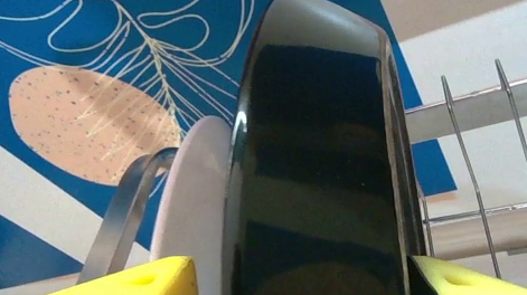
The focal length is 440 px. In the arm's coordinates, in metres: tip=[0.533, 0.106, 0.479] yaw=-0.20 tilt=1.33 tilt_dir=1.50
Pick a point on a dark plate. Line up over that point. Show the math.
Dark plate: pixel (320, 222)
Spot straight below the gripper: (300, 278)
Offset right in the image: about 0.012 m
Offset up in the image: about 0.000 m
Image right, in the arm's axes = (cos(yaw), sin(yaw)) = (cos(-0.20), sin(-0.20)) = (0.980, -0.199)
Image up, in the arm's axes = (-sin(yaw), cos(yaw)) = (0.199, 0.980)
Move = offset right * image right + offset up * image up = 0.012 * (0.980, -0.199) + 0.000 * (0.199, 0.980) = (0.012, -0.002) m
Target = tip + move = (0.533, 0.106) + (0.012, -0.002) = (0.545, 0.104) m
Length of the move = sqrt(0.012^2 + (-0.002)^2) = 0.012 m
Lined up before moving (within 0.02 m)? 0.012 < 0.02, so yes
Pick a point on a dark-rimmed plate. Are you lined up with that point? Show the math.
Dark-rimmed plate: pixel (313, 133)
Spot straight below the gripper: (300, 278)
Offset right in the image: about 0.014 m
Offset up in the image: about 0.016 m
Image right, in the arm's axes = (cos(yaw), sin(yaw)) = (cos(-0.20), sin(-0.20)) = (0.980, -0.199)
Image up, in the arm's axes = (-sin(yaw), cos(yaw)) = (0.199, 0.980)
Move = offset right * image right + offset up * image up = 0.014 * (0.980, -0.199) + 0.016 * (0.199, 0.980) = (0.017, 0.013) m
Target = tip + move = (0.533, 0.106) + (0.017, 0.013) = (0.550, 0.119) m
Length of the move = sqrt(0.017^2 + 0.013^2) = 0.021 m
Lined up (within 0.02 m)? 0.021 >= 0.02, so no
